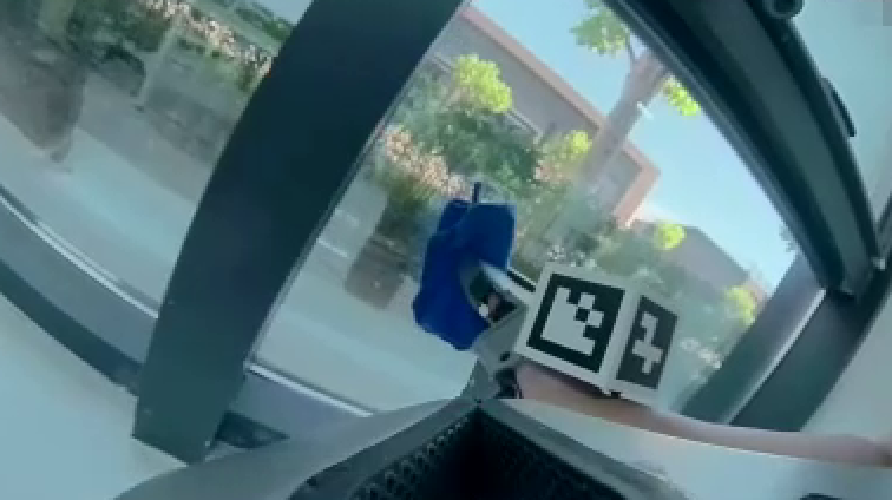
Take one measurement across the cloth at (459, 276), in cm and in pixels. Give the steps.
Real span ≈ 13.4 cm
Opposite edges: (440, 335), (484, 203)
Span in pixels = √((484 − 440)² + (335 − 203)²) = 139 px
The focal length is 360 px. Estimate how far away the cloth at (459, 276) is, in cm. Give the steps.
Distance from the camera = focal length × real span ÷ span in pixels = 360 × 13.4 ÷ 139 = 34.7 cm
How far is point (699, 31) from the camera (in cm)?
30.3
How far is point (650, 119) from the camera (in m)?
0.415
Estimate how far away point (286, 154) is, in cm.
20.2
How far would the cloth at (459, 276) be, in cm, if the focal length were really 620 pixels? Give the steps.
Distance from the camera = focal length × real span ÷ span in pixels = 620 × 13.4 ÷ 139 = 59.8 cm
